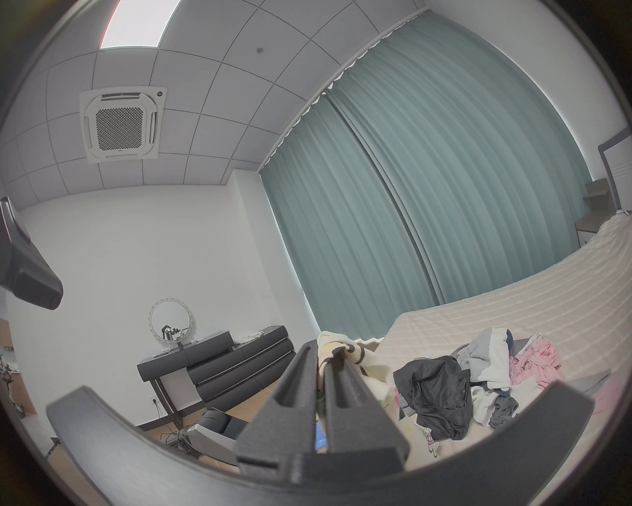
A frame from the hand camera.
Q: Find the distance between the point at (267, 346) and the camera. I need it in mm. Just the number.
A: 1759
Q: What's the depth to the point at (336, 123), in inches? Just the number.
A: 61.7
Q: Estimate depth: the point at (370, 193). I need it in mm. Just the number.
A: 1493
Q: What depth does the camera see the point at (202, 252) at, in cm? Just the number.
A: 198.5
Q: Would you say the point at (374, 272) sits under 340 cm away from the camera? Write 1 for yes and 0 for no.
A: 1
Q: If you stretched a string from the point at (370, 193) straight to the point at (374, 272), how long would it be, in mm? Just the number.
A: 747
